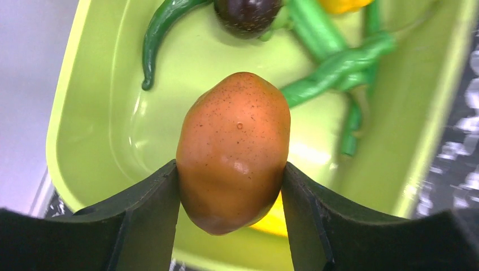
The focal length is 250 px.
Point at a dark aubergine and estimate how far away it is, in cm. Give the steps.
Position in the image: (248, 11)
Opposite edges: (220, 19), (274, 19)
Size in the image = 274 - 220 = 54 px
True size ≈ 5.1 cm
Depth = focal length * true size / size in the image = 250 * 5.1 / 54 = 23.6 cm
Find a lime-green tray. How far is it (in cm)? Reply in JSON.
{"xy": [73, 129], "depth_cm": 19.8}
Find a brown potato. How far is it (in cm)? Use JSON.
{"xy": [237, 121], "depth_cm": 11.1}
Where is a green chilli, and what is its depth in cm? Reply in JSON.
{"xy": [164, 34], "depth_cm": 25.5}
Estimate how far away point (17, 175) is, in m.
0.254
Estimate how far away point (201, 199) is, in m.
0.115
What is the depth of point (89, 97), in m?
0.209
